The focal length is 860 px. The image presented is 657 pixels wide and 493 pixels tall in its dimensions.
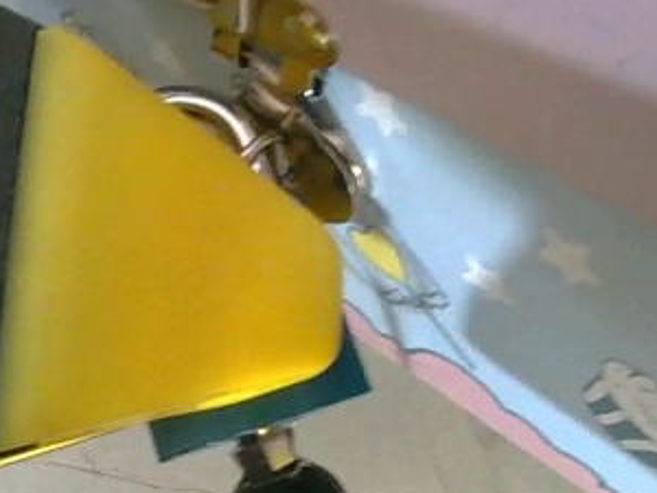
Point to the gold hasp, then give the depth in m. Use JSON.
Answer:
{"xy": [259, 14], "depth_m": 0.103}

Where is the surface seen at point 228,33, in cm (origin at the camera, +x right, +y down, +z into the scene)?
(-1.3, -2.7, 11.1)

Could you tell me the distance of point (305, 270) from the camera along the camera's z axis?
9.0cm

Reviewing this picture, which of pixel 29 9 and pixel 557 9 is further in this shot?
pixel 29 9

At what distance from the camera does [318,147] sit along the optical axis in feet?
0.38

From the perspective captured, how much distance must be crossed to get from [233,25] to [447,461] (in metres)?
0.10

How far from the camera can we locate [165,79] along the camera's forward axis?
141mm

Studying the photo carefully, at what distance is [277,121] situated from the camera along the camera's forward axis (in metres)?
0.12

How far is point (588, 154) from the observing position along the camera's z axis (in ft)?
0.26

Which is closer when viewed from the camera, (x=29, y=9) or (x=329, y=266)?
(x=329, y=266)

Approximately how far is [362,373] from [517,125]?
0.04m

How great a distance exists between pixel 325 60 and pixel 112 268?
41mm

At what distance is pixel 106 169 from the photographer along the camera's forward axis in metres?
0.07

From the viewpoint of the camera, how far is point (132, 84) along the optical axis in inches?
2.95

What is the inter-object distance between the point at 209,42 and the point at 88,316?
62 millimetres

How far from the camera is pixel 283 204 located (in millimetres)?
88

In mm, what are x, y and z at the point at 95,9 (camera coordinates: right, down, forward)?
(-38, -39, 141)

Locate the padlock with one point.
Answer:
[272, 399]
